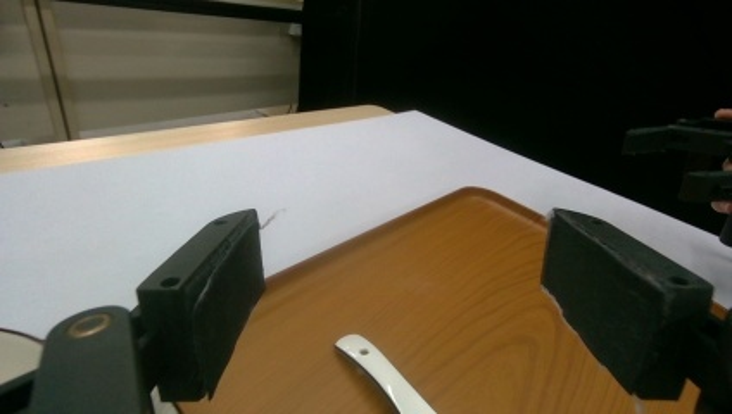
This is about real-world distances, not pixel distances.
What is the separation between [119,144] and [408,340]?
393 millimetres

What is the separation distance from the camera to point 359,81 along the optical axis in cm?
149.9

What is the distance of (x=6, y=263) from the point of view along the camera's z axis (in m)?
0.231

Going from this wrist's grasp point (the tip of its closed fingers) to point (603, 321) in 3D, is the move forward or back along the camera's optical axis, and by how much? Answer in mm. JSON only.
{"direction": "back", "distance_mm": 36}

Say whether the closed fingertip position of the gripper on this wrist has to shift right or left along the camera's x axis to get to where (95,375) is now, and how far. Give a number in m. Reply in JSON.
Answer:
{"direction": "left", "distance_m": 0.046}

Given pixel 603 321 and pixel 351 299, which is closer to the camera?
pixel 603 321

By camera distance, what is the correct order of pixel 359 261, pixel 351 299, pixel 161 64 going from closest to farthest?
pixel 351 299, pixel 359 261, pixel 161 64

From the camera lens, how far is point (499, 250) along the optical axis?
342mm

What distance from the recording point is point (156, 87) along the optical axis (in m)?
1.327

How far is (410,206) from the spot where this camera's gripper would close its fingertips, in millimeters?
275

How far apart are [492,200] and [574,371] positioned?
8.57 inches

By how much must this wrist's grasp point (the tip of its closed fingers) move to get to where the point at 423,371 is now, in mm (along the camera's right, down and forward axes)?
(24, 88, 104)

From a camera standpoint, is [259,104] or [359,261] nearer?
[359,261]

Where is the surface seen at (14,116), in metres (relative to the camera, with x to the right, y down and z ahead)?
(-1.016, -0.263, 1.076)

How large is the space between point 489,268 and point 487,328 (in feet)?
0.234

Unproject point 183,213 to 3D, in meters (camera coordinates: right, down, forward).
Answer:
(-0.150, 0.005, 0.306)

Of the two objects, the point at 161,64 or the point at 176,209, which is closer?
the point at 176,209

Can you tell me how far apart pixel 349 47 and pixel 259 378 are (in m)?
1.377

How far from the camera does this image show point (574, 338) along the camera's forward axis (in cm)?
26.2

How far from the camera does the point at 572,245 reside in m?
0.089

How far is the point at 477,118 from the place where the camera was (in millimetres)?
1189

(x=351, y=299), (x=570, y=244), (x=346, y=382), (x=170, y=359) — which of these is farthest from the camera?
(x=351, y=299)

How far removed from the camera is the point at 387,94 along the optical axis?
141.5 centimetres

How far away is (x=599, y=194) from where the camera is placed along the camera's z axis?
0.512 meters

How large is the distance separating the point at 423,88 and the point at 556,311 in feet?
3.710

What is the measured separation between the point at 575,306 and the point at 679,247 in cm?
45.2

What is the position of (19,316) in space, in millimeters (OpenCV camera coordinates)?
(-188, 59, 202)
